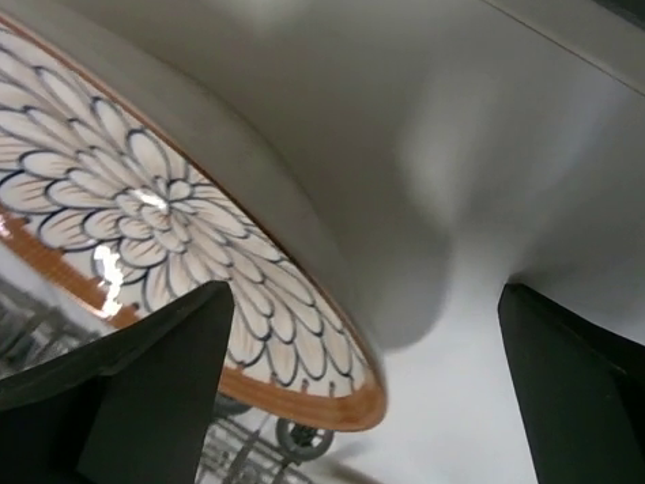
(1) Along the line the hand is pointing, how far ahead of the fingertips does the patterned plate at pixel x=49, y=158 lie?
Solution: About 7.7 centimetres.
(2) Horizontal alignment with the patterned plate at pixel x=49, y=158 requires moving which way, left or right?
Solution: Left.
